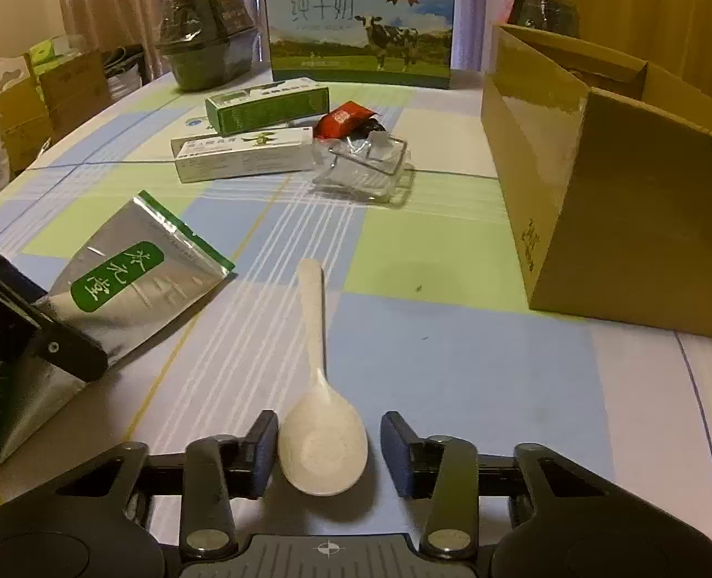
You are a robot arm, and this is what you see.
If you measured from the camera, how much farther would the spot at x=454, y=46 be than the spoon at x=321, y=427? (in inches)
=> 45.4 inches
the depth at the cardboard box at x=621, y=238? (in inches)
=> 7.2 inches
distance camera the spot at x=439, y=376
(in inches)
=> 7.6 inches
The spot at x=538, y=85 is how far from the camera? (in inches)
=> 8.3 inches
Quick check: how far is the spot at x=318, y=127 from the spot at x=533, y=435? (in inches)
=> 14.0 inches
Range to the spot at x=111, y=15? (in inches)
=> 51.8 inches
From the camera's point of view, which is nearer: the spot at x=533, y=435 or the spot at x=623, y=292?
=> the spot at x=533, y=435
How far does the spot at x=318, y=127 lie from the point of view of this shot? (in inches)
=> 16.0 inches
